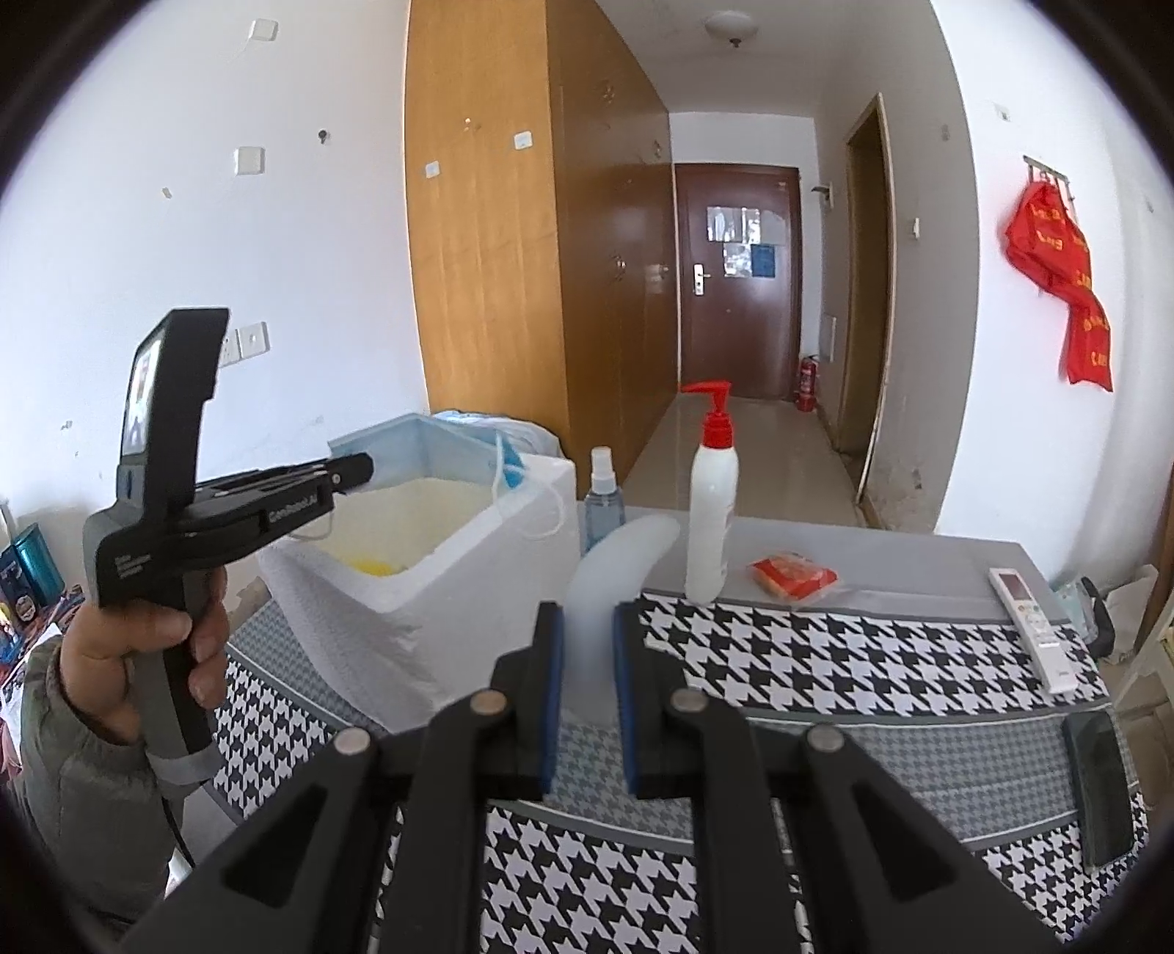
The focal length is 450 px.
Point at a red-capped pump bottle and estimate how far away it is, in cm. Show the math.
Location: (712, 506)
Edge pixels: (689, 492), (737, 492)
Size in pixels = 737 - 689 = 48 px
Real size ≈ 4.0 cm
Distance from the camera = focal length · real size / size in pixels = 450 · 4.0 / 48 = 37.5 cm
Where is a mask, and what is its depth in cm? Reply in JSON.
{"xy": [432, 451], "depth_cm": 28.6}
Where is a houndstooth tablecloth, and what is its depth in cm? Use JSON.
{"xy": [844, 645], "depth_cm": 33.2}
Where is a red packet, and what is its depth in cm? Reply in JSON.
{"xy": [797, 573], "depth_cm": 39.2}
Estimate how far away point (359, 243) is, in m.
1.15
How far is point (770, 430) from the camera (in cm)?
294.0
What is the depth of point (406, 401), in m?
1.54
